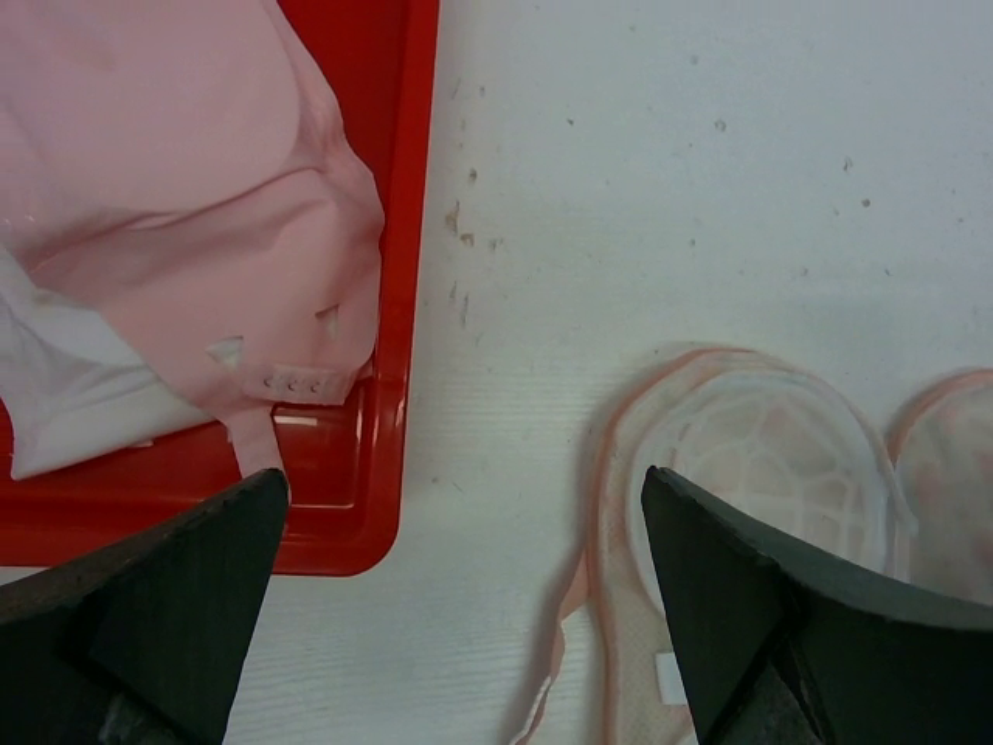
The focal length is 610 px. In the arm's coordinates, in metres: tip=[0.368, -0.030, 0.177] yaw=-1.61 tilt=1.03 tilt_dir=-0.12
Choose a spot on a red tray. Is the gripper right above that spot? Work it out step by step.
Red tray: pixel (396, 467)
Where the gripper would land: (439, 484)
Offset right in the picture ≈ -0.020 m
Offset up in the picture ≈ 0.006 m
Picture right, in the arm's axes = (cos(yaw), sin(yaw)) = (cos(-1.61), sin(-1.61)) = (-0.039, -0.999)
Picture up, in the arm's axes = (-sin(yaw), cos(yaw)) = (0.999, -0.039)
Move = offset right × picture right + offset up × picture up = -0.020 × (-0.039, -0.999) + 0.006 × (0.999, -0.039) = (0.007, 0.020) m
New position = tip + move = (0.368, -0.030) + (0.007, 0.020) = (0.375, -0.010) m
Distance to move = √(0.007² + 0.020²) = 0.021 m
Lined up (within 0.02 m)? 0.021 ≥ 0.02, so no
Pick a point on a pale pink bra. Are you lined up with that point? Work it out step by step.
Pale pink bra: pixel (188, 187)
Where the gripper would land: (439, 484)
Offset right in the picture ≈ -0.111 m
Offset up in the picture ≈ 0.121 m
Picture right, in the arm's axes = (cos(yaw), sin(yaw)) = (cos(-1.61), sin(-1.61)) = (-0.039, -0.999)
Picture up, in the arm's axes = (-sin(yaw), cos(yaw)) = (0.999, -0.039)
Move = offset right × picture right + offset up × picture up = -0.111 × (-0.039, -0.999) + 0.121 × (0.999, -0.039) = (0.125, 0.106) m
New position = tip + move = (0.368, -0.030) + (0.125, 0.106) = (0.493, 0.076) m
Distance to move = √(0.125² + 0.106²) = 0.164 m
Lined up (within 0.02 m)? 0.164 ≥ 0.02, so no
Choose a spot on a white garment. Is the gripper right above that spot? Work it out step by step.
White garment: pixel (62, 410)
Where the gripper would land: (439, 484)
Offset right in the picture ≈ -0.167 m
Offset up in the picture ≈ 0.030 m
Picture right, in the arm's axes = (cos(yaw), sin(yaw)) = (cos(-1.61), sin(-1.61)) = (-0.039, -0.999)
Picture up, in the arm's axes = (-sin(yaw), cos(yaw)) = (0.999, -0.039)
Move = offset right × picture right + offset up × picture up = -0.167 × (-0.039, -0.999) + 0.030 × (0.999, -0.039) = (0.036, 0.166) m
New position = tip + move = (0.368, -0.030) + (0.036, 0.166) = (0.404, 0.136) m
Distance to move = √(0.036² + 0.166²) = 0.170 m
Lined up (within 0.02 m)? 0.170 ≥ 0.02, so no
